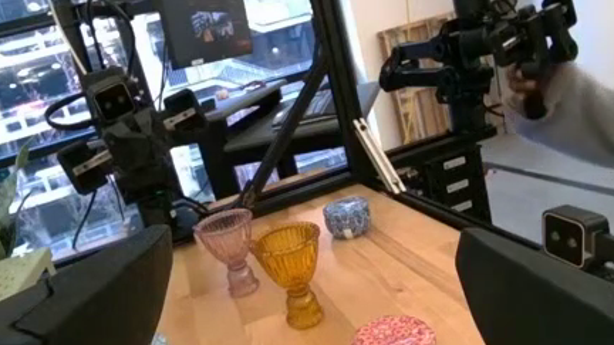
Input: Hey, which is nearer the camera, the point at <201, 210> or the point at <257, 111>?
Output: The point at <201, 210>.
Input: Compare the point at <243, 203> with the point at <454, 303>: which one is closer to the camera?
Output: The point at <454, 303>.
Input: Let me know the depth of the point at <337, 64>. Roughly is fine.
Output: 78 centimeters.
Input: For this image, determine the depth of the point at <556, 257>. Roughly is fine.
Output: 45 centimeters.
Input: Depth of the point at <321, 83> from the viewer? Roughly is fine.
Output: 77 centimeters.
